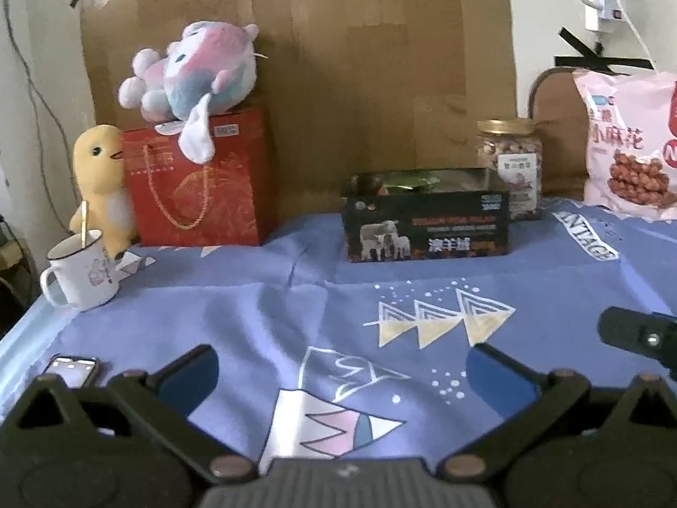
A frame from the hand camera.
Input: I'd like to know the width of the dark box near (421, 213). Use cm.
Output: 20.2 centimetres
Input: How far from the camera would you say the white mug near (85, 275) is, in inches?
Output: 17.1 inches
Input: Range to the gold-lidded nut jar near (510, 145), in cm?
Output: 53.3 centimetres
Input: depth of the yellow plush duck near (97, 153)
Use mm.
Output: 521 millimetres
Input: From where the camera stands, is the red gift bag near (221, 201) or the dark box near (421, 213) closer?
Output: the dark box
